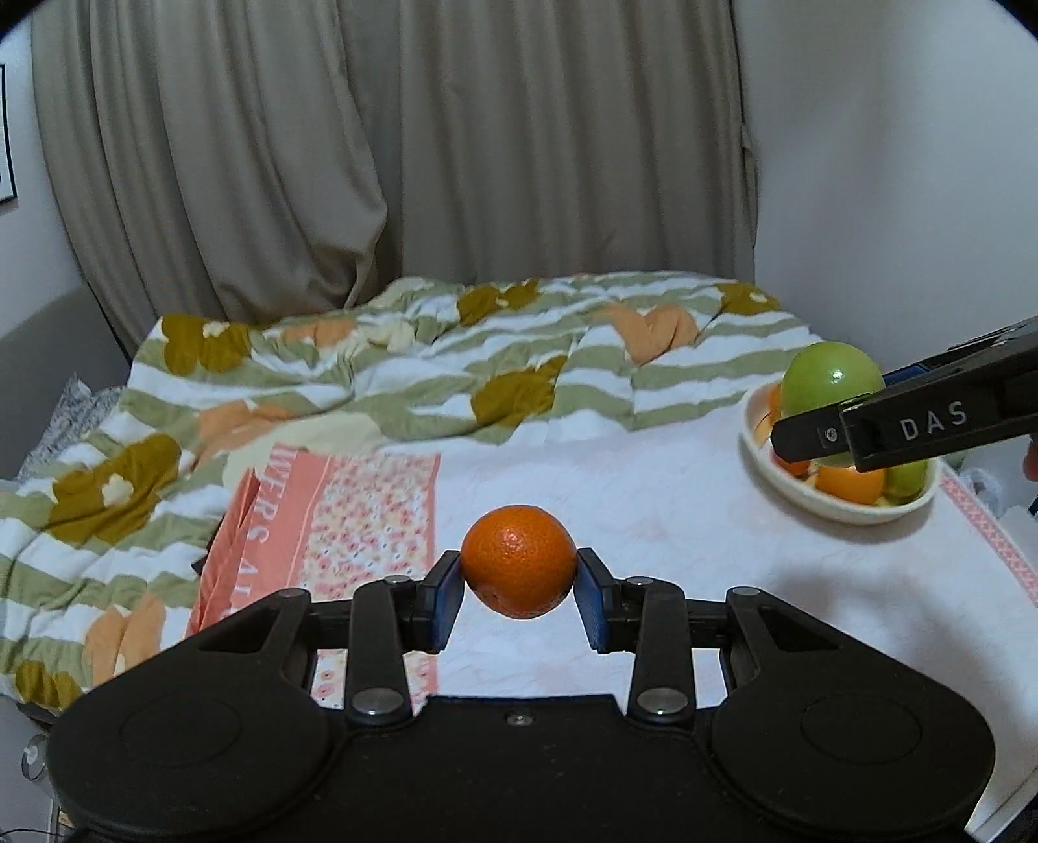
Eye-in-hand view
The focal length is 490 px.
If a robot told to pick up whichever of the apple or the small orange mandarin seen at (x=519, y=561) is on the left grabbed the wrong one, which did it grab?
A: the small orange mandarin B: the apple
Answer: B
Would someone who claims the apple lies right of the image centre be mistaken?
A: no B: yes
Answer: A
